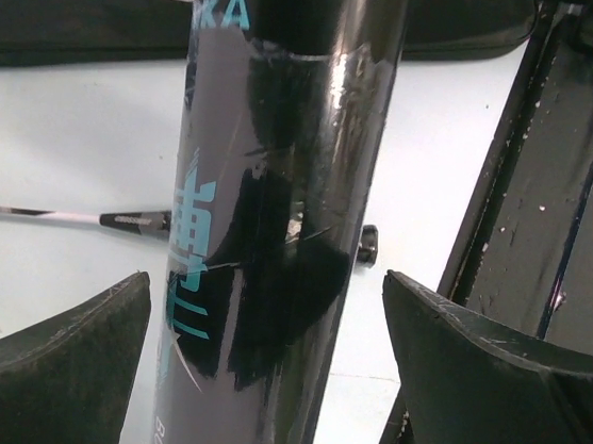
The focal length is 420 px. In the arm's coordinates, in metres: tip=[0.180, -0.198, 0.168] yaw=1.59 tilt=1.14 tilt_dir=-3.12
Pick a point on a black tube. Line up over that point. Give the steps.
Black tube: at (295, 52)
Spot straight below the gripper: (266, 281)
Error right in the picture ≈ 0.007 m
Error up in the picture ≈ 0.051 m
Picture right, in the arm's axes = (cos(yaw), sin(yaw)) = (cos(1.59), sin(1.59)) = (-0.019, 1.000)
Picture up, in the arm's axes = (-sin(yaw), cos(yaw)) = (-1.000, -0.019)
Move = error right × picture right + error up × picture up = 0.007 × (-0.019, 1.000) + 0.051 × (-1.000, -0.019) = (-0.051, 0.006) m
New position = tip + move = (0.180, -0.198) + (-0.051, 0.006) = (0.129, -0.192) m
Length of the move = √((-0.051)² + 0.006²) = 0.051 m
Already lined up (within 0.02 m)? 0.051 ≥ 0.02, so no
